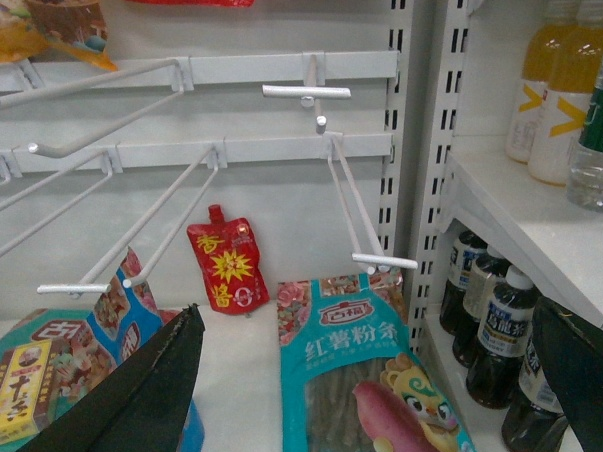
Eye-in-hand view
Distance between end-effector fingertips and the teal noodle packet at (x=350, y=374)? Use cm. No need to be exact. 40 cm
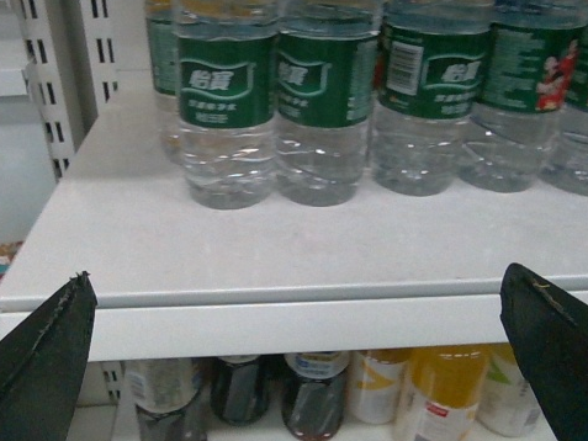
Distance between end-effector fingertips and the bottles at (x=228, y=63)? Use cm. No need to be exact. 21 cm
